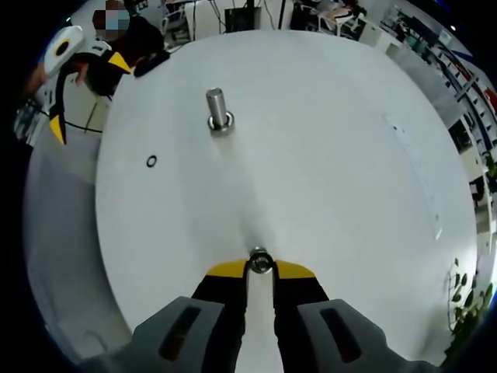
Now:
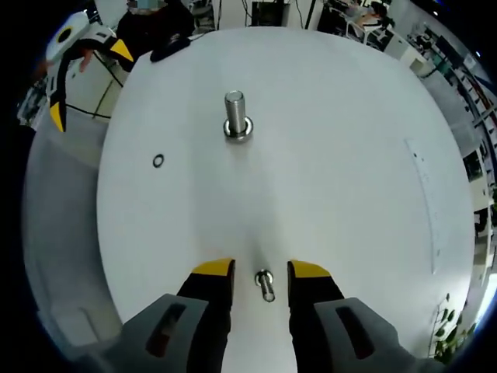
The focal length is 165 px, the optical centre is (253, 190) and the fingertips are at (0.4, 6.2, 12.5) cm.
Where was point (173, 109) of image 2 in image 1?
[161, 114]
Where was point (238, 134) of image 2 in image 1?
[221, 126]
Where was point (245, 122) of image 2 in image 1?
[227, 115]
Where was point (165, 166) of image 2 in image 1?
[157, 166]
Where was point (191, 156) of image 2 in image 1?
[181, 153]
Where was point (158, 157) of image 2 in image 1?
[151, 158]
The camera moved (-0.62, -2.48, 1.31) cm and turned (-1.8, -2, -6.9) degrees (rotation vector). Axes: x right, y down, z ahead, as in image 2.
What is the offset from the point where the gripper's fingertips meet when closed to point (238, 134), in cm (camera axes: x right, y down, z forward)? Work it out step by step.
In image 1: (221, 126)
Lens distortion: too large to triangulate
Depth ≈ 17.9 cm
Right of the camera ≈ -1.8 cm
Down from the camera ≈ -6.4 cm
Offset = (right, down, depth) − fingertips = (-1.8, -6.4, 17.9) − (0.4, 6.2, 12.5) = (-2.2, -12.6, 5.4) cm
Is that point where the fingertips would close? no
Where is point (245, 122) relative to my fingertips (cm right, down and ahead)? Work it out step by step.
In image 1: (227, 115)
Lens distortion: too large to triangulate
Depth ≈ 18.0 cm
Right of the camera ≈ -0.9 cm
Down from the camera ≈ -7.9 cm
Offset = (right, down, depth) − fingertips = (-0.9, -7.9, 18.0) − (0.4, 6.2, 12.5) = (-1.3, -14.1, 5.5) cm
Is that point where the fingertips would close? no
